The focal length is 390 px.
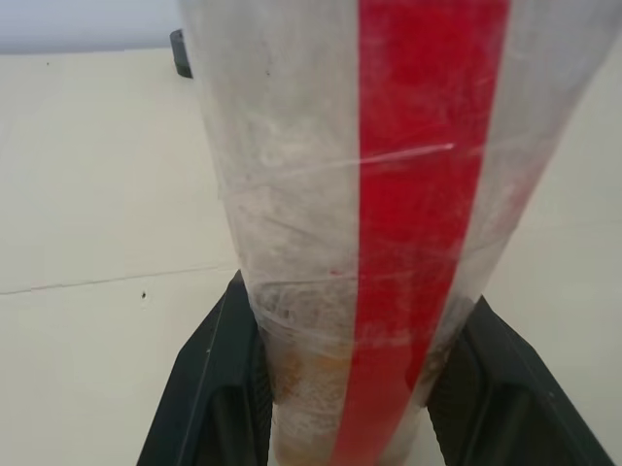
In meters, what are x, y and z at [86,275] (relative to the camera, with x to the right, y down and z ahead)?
(-0.109, 0.020, 0.185)

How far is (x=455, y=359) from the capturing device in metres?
0.063

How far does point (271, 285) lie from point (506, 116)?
46mm

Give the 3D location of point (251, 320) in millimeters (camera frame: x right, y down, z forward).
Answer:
(-10, 14, 64)

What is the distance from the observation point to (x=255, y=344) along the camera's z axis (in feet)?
0.200

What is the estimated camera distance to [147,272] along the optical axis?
0.611 feet

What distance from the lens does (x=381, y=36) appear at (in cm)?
5.4

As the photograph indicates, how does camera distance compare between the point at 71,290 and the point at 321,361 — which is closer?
the point at 321,361

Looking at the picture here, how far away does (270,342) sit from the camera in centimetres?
6.4

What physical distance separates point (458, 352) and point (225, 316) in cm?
3.9

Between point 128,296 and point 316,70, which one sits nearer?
point 316,70

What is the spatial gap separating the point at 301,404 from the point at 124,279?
14.4 centimetres

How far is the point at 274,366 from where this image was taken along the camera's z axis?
67 millimetres

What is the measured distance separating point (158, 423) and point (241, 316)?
20 millimetres

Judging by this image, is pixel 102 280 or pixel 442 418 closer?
pixel 442 418

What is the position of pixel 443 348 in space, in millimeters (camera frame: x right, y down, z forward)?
(22, 19, 63)

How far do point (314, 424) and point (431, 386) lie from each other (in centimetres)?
2.3

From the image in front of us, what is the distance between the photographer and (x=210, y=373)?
0.057m

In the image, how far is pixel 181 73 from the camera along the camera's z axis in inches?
14.97

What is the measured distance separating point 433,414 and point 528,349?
2.1cm

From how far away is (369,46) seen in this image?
0.055 m
